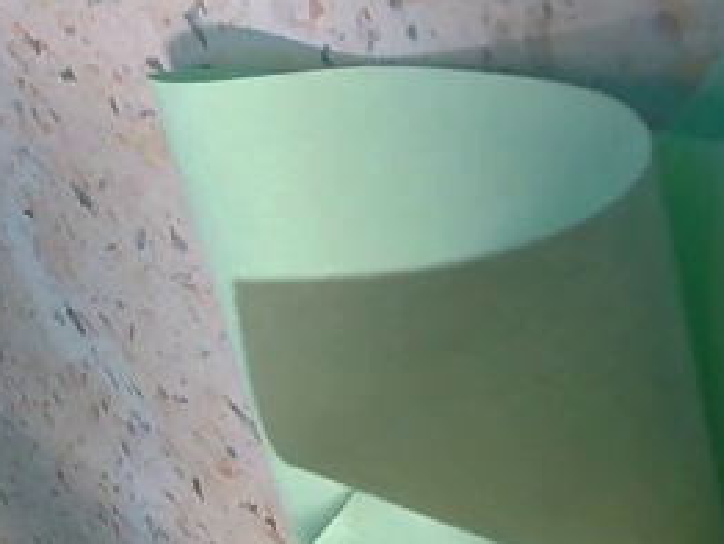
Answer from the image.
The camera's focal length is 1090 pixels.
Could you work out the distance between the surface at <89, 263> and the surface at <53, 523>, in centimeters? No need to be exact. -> 9 cm
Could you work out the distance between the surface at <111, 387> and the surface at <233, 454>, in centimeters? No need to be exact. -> 3 cm
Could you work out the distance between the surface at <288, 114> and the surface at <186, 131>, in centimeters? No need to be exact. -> 2 cm
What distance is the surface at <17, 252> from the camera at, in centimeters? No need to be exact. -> 17 cm
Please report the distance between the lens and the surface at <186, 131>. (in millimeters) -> 110 mm
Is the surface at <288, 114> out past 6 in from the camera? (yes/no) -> no
